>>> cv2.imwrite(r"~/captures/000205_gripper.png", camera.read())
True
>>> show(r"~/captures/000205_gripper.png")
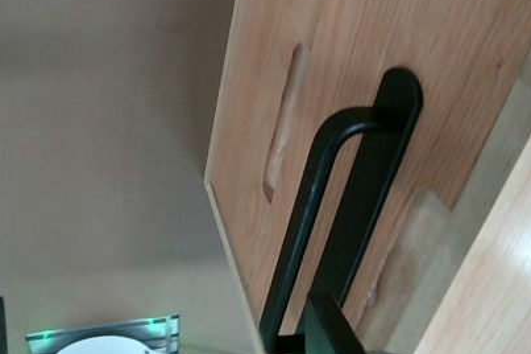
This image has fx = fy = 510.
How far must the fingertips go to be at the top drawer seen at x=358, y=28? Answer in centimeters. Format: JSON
{"value_cm": 17.0}
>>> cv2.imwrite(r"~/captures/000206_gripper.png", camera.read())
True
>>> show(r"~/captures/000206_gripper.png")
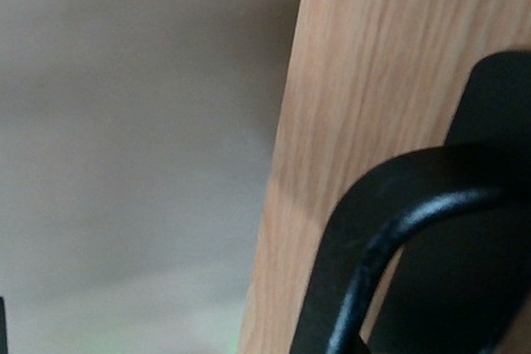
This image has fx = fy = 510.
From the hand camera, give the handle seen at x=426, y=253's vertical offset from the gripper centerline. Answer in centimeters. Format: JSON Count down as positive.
{"down_cm": -2.2}
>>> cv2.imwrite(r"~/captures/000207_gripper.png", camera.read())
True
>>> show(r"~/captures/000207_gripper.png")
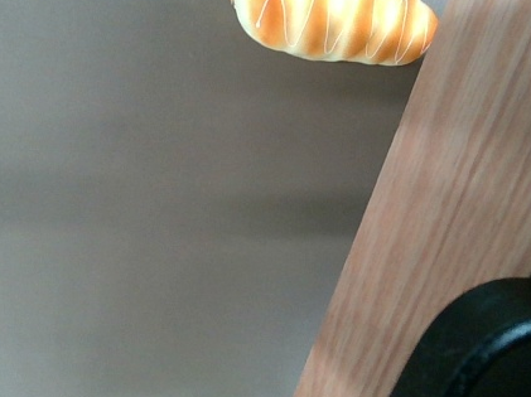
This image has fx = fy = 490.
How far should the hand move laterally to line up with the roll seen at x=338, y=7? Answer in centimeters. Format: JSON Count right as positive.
{"right_cm": 5.5}
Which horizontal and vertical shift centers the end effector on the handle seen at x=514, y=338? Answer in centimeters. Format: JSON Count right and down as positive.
{"right_cm": 6.1, "down_cm": -4.2}
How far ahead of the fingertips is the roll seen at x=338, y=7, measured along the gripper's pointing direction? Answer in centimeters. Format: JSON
{"value_cm": 14.1}
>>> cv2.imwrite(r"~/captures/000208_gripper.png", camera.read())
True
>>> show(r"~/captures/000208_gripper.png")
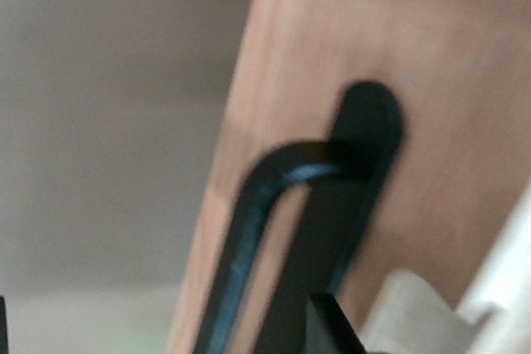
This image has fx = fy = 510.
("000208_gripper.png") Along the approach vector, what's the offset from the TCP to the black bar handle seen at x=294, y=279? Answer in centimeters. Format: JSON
{"value_cm": 0.9}
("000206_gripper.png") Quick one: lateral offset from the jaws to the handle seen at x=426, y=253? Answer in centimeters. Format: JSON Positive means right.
{"right_cm": 7.2}
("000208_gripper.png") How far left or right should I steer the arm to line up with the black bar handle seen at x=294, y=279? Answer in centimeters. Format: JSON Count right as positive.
{"right_cm": 4.7}
